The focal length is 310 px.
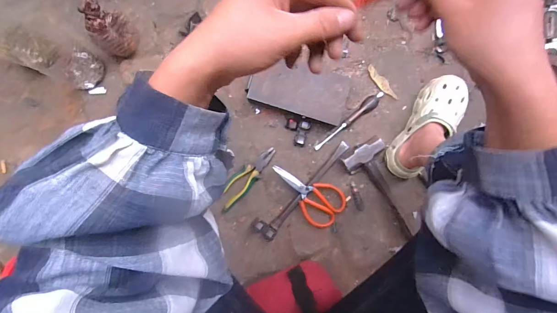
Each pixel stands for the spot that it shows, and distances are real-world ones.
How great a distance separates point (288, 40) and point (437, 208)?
202 millimetres

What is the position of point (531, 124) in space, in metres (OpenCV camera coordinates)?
(0.166, -0.021, 0.203)

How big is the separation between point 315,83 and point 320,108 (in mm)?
59

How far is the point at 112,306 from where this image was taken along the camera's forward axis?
23.6 cm

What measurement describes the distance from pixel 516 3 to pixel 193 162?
0.25m

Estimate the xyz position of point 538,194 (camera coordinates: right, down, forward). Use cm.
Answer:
(18.6, 2.7, 22.2)

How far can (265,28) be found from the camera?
0.21m

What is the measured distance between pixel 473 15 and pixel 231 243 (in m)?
0.67

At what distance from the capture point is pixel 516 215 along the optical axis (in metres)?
0.23

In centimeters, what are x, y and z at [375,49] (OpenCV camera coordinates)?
(23.9, -26.5, 76.6)

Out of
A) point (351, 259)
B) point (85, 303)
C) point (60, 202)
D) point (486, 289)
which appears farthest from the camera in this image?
point (351, 259)

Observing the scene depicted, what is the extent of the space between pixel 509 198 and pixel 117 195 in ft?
0.95

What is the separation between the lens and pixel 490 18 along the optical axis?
206mm

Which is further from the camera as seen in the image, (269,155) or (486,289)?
(269,155)

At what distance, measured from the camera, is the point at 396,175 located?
0.74 meters

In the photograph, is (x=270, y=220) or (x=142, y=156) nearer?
(x=142, y=156)

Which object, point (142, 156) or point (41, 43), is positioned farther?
point (41, 43)

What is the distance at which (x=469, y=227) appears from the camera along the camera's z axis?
249mm

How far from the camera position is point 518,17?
201 mm

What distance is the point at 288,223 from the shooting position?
2.486 ft

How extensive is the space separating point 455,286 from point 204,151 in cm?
26.7

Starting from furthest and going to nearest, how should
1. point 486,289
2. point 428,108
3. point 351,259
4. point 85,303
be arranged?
point 351,259
point 428,108
point 486,289
point 85,303

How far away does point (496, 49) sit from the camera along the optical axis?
8.13 inches
